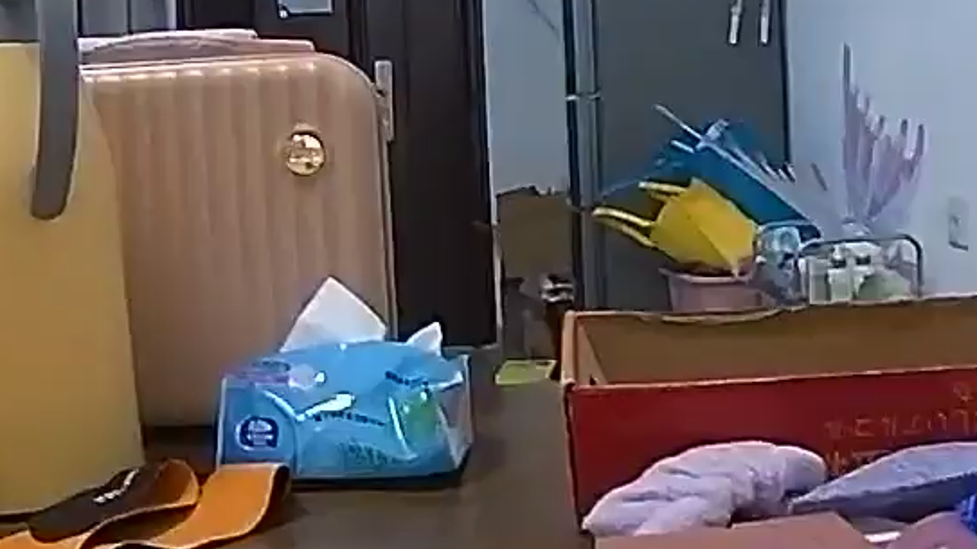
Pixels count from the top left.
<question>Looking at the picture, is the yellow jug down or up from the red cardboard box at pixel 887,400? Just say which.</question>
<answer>up</answer>
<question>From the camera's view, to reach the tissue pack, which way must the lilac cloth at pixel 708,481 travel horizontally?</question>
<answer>left</answer>
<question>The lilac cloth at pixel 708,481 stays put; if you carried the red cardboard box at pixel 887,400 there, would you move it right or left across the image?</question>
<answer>left</answer>
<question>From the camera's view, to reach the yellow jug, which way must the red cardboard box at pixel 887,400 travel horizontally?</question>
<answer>left</answer>
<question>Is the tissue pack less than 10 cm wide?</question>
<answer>Yes</answer>
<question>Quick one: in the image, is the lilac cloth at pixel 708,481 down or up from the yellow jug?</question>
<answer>down</answer>
